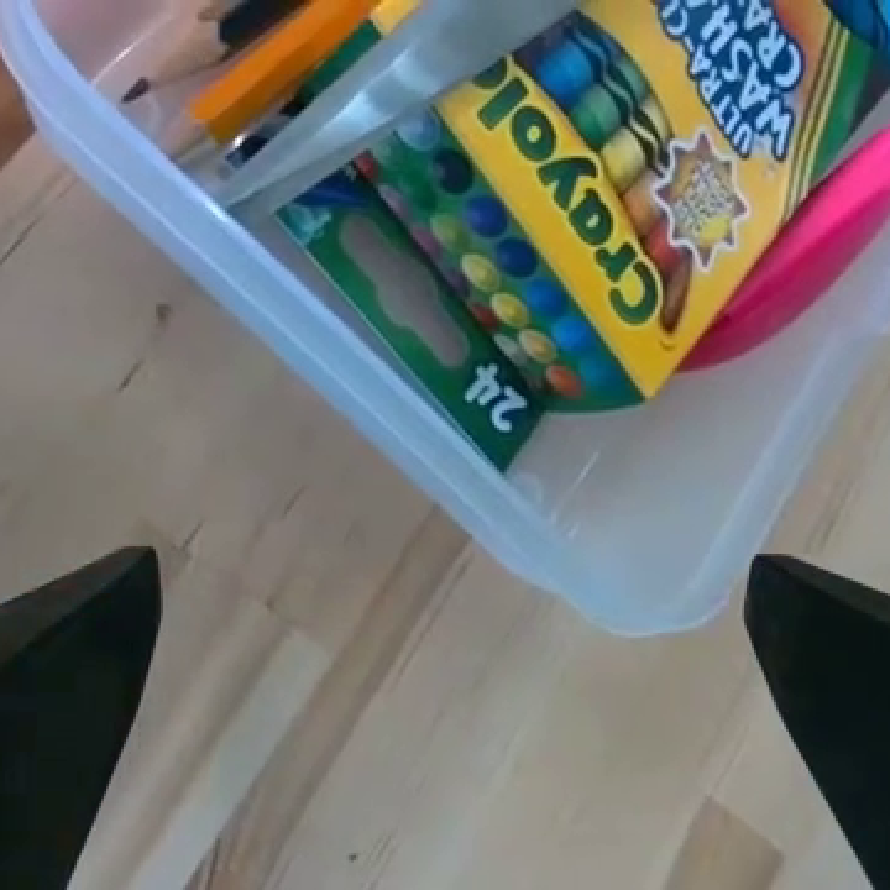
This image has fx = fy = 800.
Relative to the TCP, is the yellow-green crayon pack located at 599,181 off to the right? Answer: Yes
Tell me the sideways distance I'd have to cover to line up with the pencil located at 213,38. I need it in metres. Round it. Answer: Left: 0.04m
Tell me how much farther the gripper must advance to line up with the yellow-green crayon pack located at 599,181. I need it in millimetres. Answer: Approx. 33mm
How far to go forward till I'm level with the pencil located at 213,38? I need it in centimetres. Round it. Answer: Approx. 4cm
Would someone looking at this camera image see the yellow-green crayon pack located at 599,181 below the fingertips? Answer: No
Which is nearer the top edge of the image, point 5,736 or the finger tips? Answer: The finger tips
